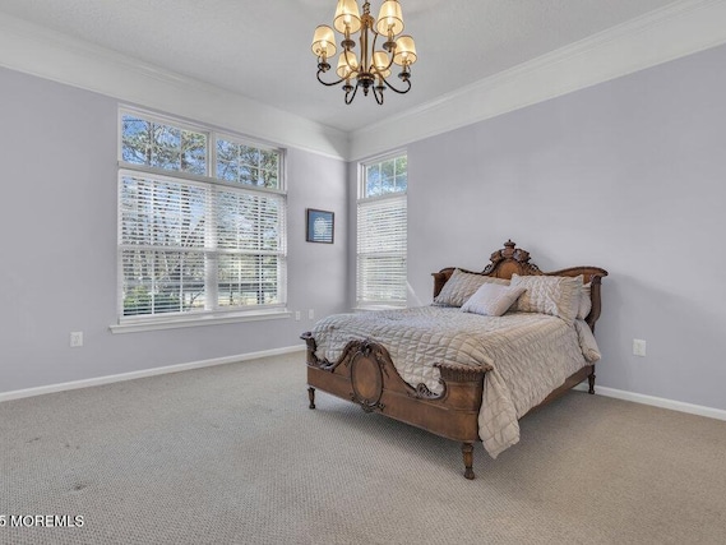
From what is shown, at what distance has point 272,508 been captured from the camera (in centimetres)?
165

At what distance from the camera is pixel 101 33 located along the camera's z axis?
10.3 feet

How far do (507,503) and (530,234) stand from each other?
2.57 m

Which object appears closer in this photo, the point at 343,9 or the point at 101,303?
the point at 343,9

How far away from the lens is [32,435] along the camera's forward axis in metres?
2.35

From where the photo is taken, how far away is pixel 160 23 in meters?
2.98

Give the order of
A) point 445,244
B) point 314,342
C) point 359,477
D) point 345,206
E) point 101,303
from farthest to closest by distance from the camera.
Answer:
point 345,206 > point 445,244 > point 101,303 > point 314,342 > point 359,477

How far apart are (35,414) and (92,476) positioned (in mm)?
1253

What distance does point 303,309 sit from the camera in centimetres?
489

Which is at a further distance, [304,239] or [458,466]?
[304,239]

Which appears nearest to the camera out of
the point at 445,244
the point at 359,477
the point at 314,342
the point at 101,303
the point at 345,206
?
the point at 359,477

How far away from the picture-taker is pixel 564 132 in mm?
3414

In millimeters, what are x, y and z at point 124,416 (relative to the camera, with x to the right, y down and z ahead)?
(-1653, 1000, 2675)

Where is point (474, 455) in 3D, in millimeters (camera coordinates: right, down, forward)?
(606, 993, 2083)

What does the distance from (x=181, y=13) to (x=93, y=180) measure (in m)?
1.59

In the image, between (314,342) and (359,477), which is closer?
(359,477)

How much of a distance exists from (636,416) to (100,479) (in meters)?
3.31

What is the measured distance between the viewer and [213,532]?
4.91 ft

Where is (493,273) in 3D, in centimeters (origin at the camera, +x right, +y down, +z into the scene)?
(128, 1, 376)

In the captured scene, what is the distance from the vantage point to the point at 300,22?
9.73 feet

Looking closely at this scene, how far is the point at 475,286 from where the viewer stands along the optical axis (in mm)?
3569

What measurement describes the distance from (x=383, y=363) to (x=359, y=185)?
3.46 m

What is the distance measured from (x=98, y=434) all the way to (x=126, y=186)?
2228 millimetres
